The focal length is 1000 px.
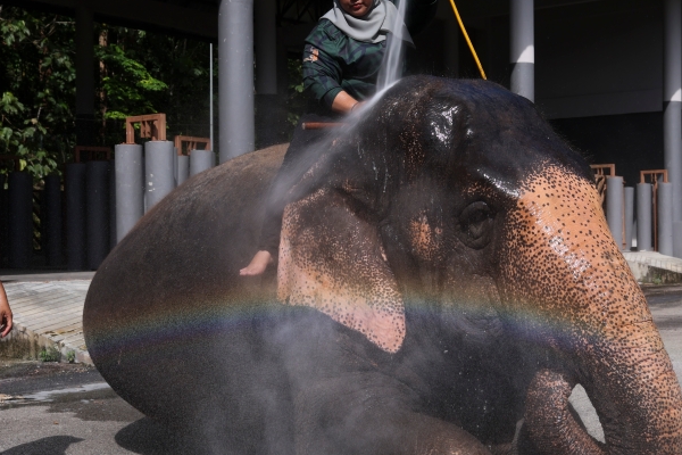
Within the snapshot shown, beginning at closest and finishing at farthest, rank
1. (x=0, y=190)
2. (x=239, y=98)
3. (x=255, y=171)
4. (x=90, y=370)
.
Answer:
(x=255, y=171), (x=90, y=370), (x=239, y=98), (x=0, y=190)

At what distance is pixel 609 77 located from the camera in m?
26.2

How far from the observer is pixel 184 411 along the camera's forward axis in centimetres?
499

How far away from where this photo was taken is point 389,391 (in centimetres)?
346

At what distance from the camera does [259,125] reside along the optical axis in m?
24.9

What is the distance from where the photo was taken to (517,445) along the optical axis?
382 cm

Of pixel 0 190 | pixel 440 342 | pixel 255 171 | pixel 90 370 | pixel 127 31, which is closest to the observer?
pixel 440 342

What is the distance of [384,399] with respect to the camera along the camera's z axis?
3416 millimetres

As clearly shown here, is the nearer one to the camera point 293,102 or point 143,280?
point 143,280

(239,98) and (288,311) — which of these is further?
(239,98)

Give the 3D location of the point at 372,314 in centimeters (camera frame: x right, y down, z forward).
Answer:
(11, 31, 361)

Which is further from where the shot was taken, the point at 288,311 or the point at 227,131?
the point at 227,131

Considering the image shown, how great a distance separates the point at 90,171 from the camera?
14880mm

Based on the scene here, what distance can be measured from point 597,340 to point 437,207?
82 centimetres

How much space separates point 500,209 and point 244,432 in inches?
82.7

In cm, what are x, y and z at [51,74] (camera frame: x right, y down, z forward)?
(-751, -396, 2669)

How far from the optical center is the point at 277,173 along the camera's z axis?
4323 millimetres

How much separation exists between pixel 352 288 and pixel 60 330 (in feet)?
22.1

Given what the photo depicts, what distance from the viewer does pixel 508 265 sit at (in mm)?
3185

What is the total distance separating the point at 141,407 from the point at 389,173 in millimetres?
2351

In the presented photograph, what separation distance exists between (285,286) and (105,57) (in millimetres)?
25363

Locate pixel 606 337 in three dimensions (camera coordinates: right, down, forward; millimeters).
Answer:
(791, 326, 2940)

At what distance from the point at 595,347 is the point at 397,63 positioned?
2079mm
